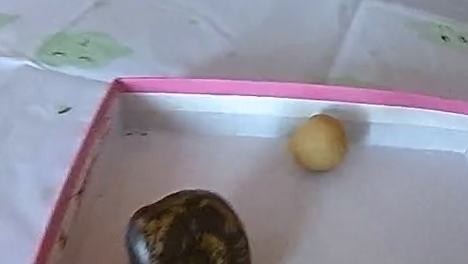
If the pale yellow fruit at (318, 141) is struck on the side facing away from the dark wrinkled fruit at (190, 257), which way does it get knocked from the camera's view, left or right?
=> Left
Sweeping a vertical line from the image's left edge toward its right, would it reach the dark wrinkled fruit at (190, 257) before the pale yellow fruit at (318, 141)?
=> Yes
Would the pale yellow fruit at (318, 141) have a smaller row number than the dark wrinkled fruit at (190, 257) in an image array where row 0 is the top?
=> Yes
